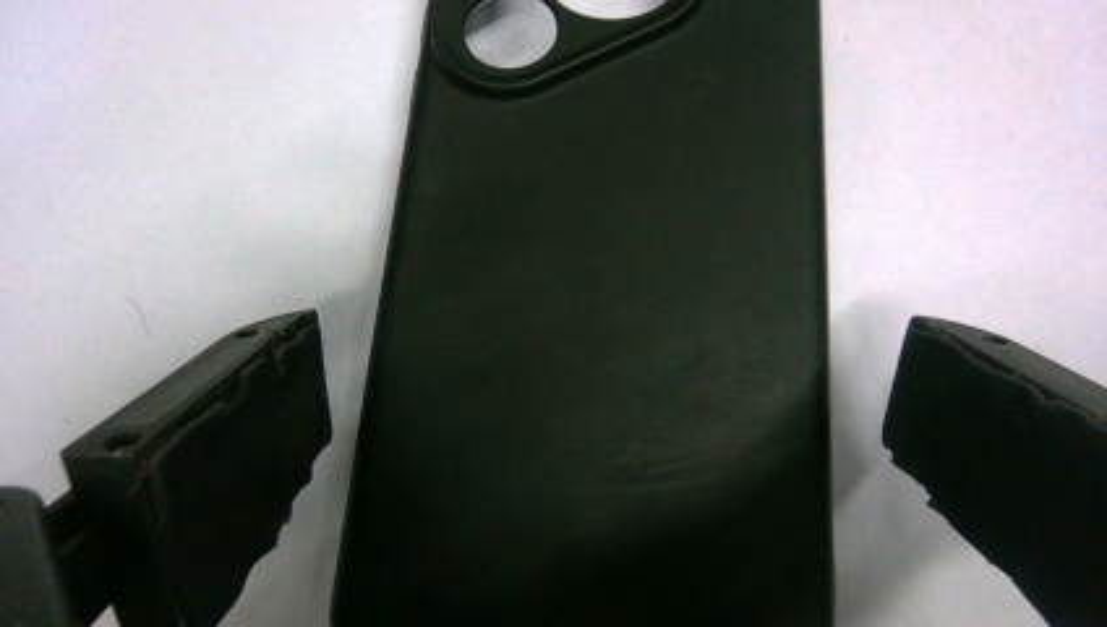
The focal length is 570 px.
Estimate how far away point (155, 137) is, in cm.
14.0
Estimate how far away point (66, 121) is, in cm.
14.1
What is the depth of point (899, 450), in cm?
8.8
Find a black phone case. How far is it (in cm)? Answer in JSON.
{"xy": [588, 489], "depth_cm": 9.4}
